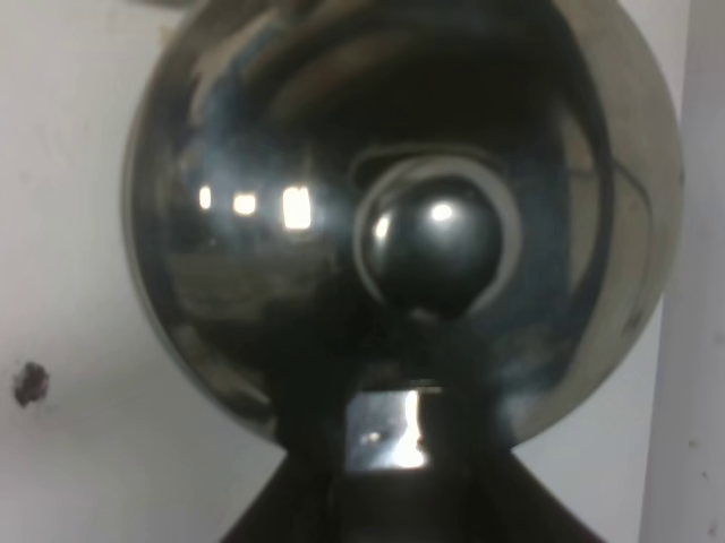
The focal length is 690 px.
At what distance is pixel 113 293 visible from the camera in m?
0.200

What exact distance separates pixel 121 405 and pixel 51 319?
0.116ft

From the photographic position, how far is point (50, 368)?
193 mm

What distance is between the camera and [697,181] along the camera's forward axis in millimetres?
433

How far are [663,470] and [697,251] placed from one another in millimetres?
173

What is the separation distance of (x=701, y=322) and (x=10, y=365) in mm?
419

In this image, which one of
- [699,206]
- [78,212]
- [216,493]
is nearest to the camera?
[78,212]

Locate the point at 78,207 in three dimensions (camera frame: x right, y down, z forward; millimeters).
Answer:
(-77, -18, 187)

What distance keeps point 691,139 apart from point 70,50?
0.374 meters

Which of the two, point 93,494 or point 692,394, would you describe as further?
point 692,394

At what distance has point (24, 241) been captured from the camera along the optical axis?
0.180 metres

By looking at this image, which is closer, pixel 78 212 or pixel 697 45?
pixel 78 212

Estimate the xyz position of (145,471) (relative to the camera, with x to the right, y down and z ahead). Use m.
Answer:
(-0.069, 0.062, 0.218)

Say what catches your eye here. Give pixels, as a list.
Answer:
- stainless steel teapot [284, 226]
- knobbed lid [436, 255]

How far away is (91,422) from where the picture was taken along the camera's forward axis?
20.4 centimetres

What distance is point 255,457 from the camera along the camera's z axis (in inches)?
9.65

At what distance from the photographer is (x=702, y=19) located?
0.401 m

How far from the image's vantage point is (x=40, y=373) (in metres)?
0.191
